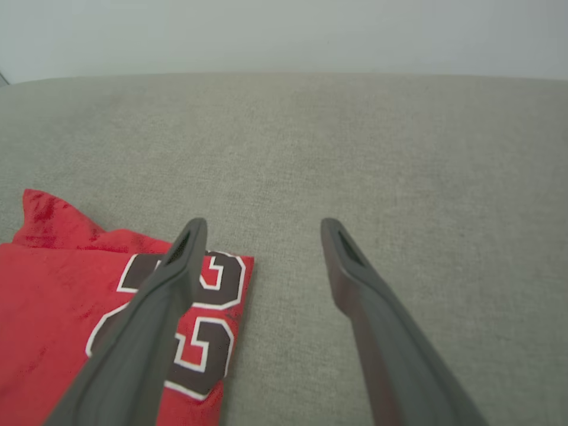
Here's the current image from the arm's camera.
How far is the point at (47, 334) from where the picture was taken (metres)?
I'd say 0.162 m.
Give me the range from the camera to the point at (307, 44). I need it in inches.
I'd estimate 21.9 in.
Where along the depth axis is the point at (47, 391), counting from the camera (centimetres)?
It's roughly 14.6 cm from the lens.
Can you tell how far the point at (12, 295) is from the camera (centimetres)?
Roughly 17.6 cm.
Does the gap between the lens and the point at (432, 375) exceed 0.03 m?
yep
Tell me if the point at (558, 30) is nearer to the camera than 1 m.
yep
